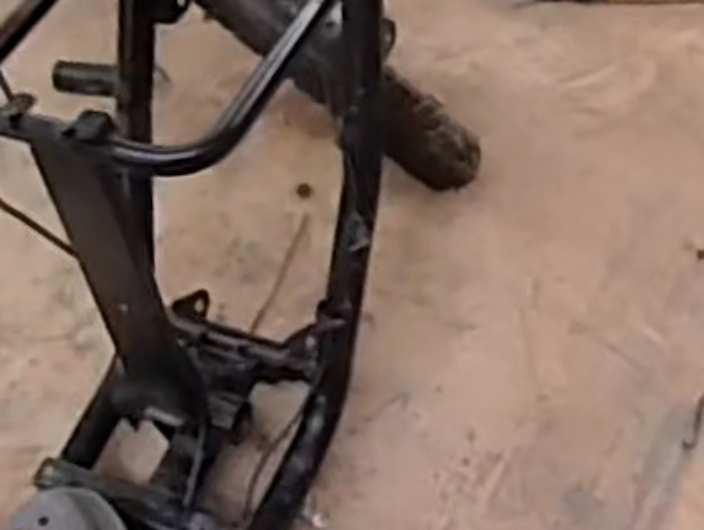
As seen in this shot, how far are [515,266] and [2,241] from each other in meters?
0.519

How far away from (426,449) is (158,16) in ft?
1.418

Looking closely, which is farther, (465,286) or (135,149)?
(465,286)

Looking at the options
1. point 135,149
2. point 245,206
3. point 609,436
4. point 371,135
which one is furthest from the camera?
point 245,206

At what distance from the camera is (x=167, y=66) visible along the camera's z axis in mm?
1295

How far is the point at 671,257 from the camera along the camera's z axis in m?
1.114

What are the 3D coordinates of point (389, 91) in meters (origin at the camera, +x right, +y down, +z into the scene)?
(0.030, -0.142, 0.942)

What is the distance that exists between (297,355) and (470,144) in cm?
24.2

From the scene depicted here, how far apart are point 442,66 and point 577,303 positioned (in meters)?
0.345

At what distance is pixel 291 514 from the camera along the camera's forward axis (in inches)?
36.65

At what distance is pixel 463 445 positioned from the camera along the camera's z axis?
3.325ft

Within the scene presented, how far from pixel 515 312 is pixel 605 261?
11.0 centimetres

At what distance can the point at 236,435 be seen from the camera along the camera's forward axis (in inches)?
37.42

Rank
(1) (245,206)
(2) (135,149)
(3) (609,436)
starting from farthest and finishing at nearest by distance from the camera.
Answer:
(1) (245,206)
(3) (609,436)
(2) (135,149)

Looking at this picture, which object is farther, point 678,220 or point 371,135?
point 678,220

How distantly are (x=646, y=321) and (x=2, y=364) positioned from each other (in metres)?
0.603

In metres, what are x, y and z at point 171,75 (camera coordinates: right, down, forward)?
(-0.204, -0.214, 1.302)

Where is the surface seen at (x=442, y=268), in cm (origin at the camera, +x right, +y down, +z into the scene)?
(8.8, 0.3, 113.1)

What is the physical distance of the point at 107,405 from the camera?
1.017m

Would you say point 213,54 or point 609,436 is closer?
point 609,436

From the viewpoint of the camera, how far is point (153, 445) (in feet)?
3.394

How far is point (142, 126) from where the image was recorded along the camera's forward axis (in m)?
0.974

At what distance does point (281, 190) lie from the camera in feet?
4.014
